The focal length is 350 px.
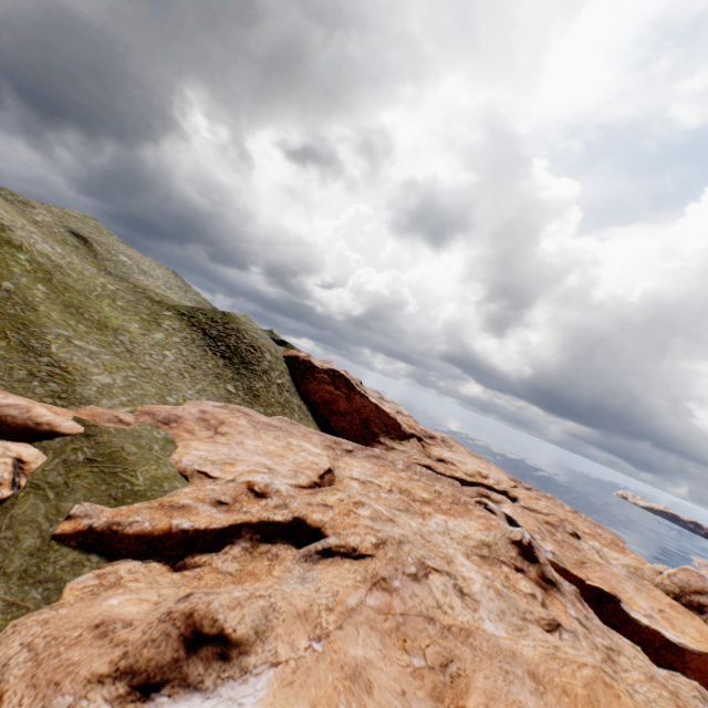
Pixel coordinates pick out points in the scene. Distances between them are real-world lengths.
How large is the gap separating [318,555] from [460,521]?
20283 mm

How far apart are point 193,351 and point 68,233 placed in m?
38.4

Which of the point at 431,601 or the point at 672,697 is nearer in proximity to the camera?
the point at 431,601

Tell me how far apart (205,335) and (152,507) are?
3101 cm

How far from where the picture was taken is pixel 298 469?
29.1m

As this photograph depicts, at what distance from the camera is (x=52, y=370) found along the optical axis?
24.8 m

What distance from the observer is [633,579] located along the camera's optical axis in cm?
4569

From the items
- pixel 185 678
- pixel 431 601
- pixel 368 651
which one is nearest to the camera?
pixel 185 678

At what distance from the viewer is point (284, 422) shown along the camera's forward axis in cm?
3991

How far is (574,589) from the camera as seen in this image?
3080 cm

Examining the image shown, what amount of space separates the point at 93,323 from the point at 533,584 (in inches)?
1756

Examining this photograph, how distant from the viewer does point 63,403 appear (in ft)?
74.2

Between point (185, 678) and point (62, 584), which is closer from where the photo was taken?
point (185, 678)

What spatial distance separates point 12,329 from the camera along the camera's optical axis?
1022 inches

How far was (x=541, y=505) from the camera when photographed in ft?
171

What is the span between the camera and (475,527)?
34.5m

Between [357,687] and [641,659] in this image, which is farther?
[641,659]

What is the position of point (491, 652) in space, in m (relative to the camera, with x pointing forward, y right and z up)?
(17.62, 6.86, -14.84)

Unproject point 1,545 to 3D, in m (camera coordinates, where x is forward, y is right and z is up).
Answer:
(14.89, -14.82, -8.07)

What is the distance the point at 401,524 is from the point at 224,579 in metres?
13.0

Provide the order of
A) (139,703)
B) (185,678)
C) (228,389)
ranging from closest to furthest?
1. (139,703)
2. (185,678)
3. (228,389)

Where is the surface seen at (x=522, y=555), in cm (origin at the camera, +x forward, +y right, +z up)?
(3022, 1440, -1723)

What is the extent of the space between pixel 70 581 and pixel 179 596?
17.3ft
